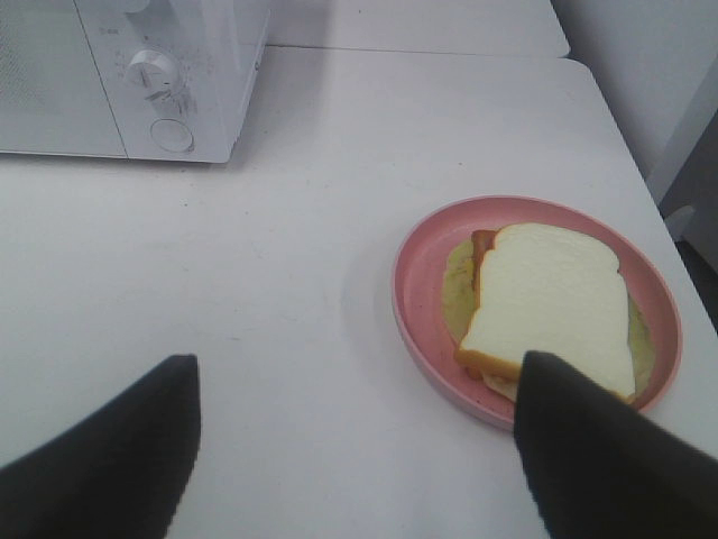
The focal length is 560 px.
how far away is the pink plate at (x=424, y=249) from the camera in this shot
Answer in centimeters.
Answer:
I'd estimate 45.7 cm.
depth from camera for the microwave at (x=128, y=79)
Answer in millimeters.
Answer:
It's roughly 439 mm from the lens.
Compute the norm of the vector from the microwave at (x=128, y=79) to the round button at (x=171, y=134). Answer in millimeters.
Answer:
Straight line: 67 mm.
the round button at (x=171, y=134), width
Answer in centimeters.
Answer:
Something like 3.6 cm.
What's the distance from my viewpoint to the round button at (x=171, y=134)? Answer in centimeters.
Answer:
The camera is 49.7 cm from the round button at (x=171, y=134).
